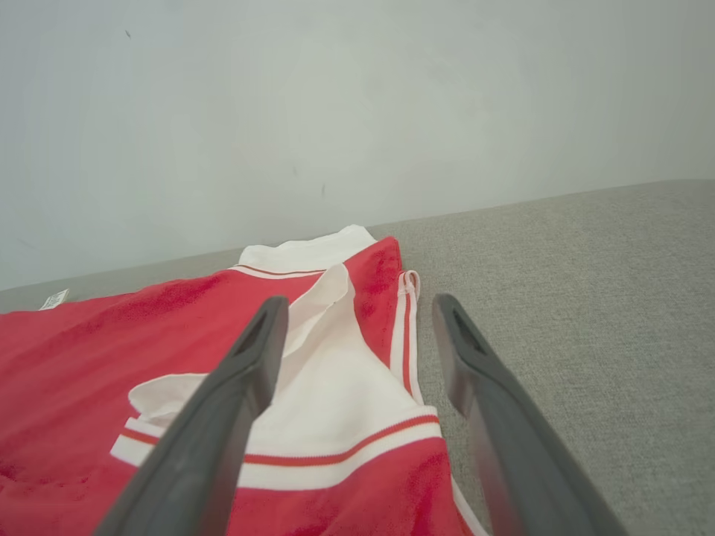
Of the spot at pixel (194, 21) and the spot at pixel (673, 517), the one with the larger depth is the spot at pixel (194, 21).
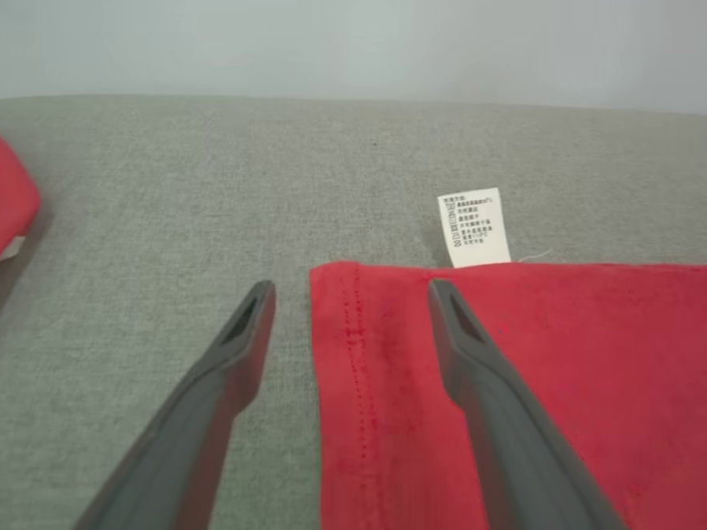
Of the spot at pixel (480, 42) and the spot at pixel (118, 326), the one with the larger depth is the spot at pixel (480, 42).
